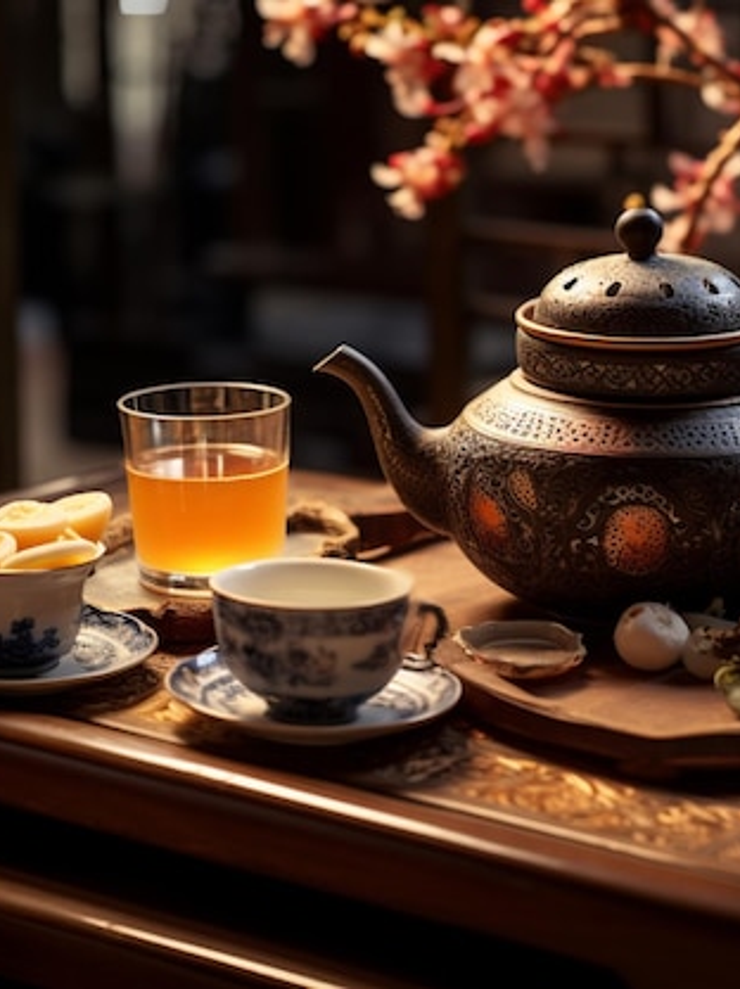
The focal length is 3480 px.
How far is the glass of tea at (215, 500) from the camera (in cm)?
153.3
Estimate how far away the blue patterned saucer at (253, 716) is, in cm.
138.2
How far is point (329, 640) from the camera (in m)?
1.34
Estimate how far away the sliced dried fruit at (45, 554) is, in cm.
143.2
